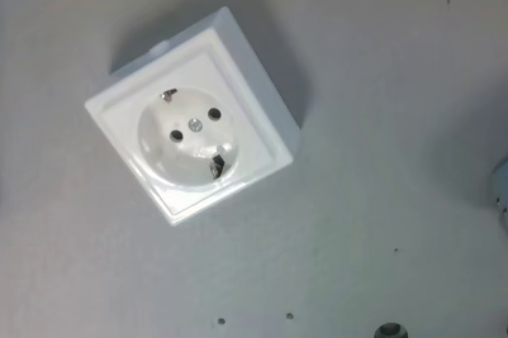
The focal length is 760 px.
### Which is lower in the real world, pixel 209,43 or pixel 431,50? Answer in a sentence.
It's pixel 431,50.

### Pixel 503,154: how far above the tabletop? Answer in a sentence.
Its height is 0.0 inches.

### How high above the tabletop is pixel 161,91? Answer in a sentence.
It's 2.0 inches up.

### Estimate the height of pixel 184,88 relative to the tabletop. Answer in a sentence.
Its height is 1.9 inches.

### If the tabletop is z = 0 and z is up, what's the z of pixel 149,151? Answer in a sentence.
Its height is 1.9 inches.

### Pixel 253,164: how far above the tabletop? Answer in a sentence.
Its height is 2.0 inches.

